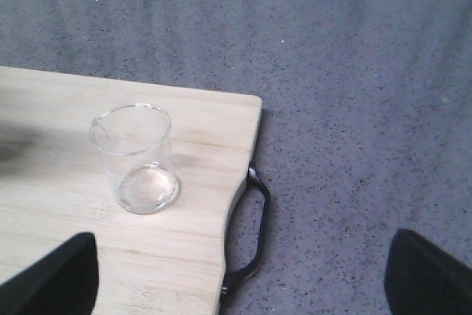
distance from fingertips to the black handle	14.4 centimetres
